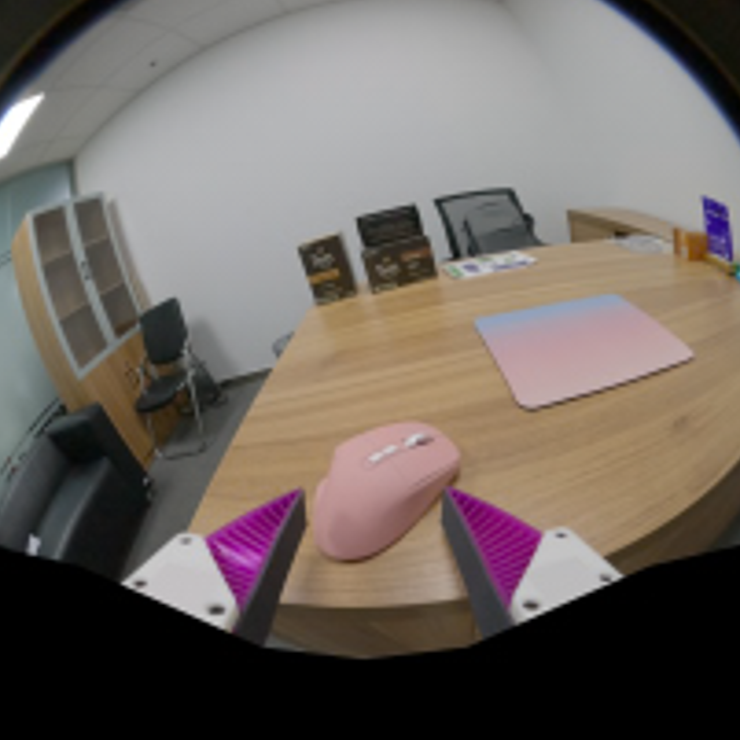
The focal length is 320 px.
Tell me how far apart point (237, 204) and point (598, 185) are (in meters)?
2.379

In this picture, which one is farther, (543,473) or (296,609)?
(543,473)

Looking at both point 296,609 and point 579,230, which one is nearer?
point 296,609

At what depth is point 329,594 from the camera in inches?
6.61

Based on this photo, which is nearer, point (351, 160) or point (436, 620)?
point (436, 620)

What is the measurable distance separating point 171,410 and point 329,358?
2135 mm

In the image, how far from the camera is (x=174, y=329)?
68.53 inches

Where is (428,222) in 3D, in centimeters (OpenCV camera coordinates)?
(34.9, -86.4, 173.5)

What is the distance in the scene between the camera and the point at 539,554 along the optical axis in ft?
0.266

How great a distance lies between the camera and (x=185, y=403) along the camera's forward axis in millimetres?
2146

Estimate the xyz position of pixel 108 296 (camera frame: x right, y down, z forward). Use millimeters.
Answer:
(-1750, -490, 1569)

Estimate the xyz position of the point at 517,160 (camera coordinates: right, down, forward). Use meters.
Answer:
(0.893, -1.258, 1.473)

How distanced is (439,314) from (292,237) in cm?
159.2

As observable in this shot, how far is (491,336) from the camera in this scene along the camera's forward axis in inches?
15.31

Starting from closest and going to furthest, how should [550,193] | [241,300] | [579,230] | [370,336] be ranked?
[370,336] → [579,230] → [550,193] → [241,300]

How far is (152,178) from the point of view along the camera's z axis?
1.524 meters

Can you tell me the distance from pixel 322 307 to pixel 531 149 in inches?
69.96

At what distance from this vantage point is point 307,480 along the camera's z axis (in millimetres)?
269

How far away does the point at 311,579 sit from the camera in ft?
0.593

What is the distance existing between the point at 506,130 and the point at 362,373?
192.1cm

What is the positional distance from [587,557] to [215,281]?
226.6 cm

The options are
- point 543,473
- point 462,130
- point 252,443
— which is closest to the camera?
point 543,473

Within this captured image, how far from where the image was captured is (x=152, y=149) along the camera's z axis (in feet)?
4.608
